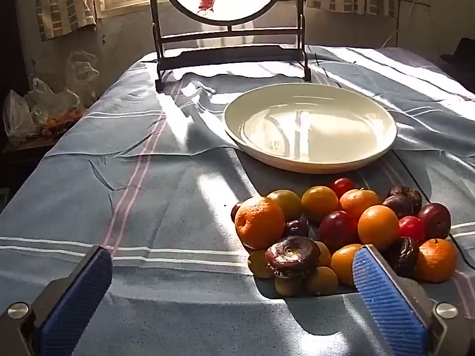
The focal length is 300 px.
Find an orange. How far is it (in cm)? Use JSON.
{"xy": [260, 223], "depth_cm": 23.6}
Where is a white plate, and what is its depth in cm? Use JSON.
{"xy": [297, 127], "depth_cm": 43.4}
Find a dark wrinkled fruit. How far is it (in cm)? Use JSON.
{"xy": [401, 255], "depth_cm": 19.8}
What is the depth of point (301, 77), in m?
0.658
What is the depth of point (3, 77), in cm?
120.0
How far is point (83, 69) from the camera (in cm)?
115.6
